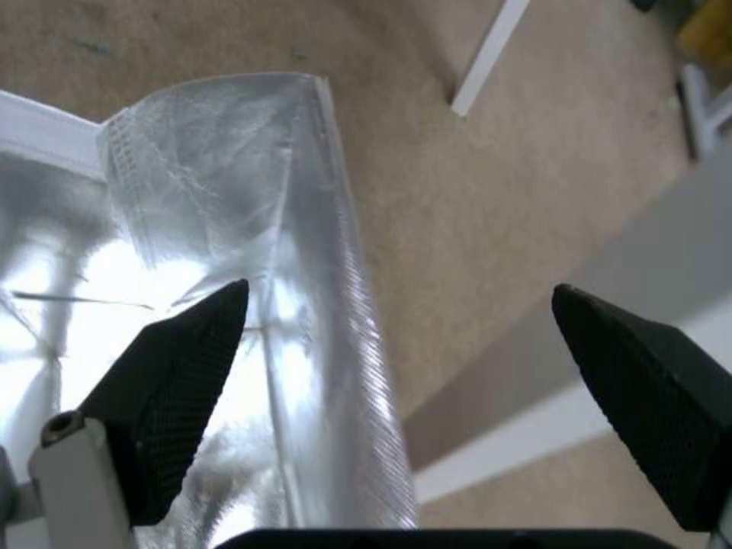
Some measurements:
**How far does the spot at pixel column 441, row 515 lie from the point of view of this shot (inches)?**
I'd estimate 16.4in.

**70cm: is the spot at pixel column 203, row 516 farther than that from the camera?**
No

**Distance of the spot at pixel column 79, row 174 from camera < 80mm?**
No

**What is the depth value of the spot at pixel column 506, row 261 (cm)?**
Its depth is about 61.0cm.

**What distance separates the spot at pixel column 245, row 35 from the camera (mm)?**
The depth is 604mm.

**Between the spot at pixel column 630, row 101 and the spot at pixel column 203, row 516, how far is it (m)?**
Somewhere around 1.237m.

